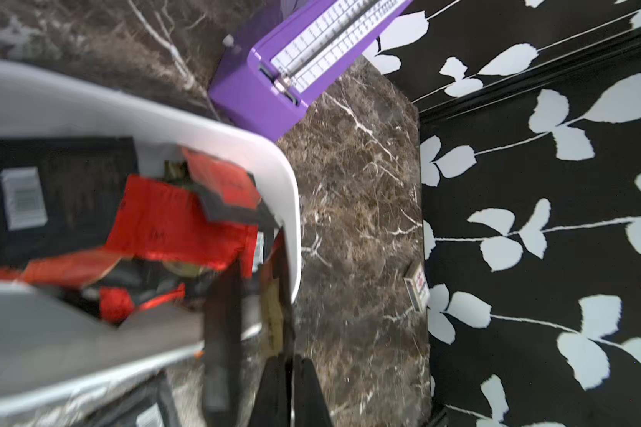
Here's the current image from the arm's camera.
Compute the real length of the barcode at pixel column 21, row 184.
Around 3.6cm long.
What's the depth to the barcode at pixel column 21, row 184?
The barcode at pixel column 21, row 184 sits about 15.7cm away.
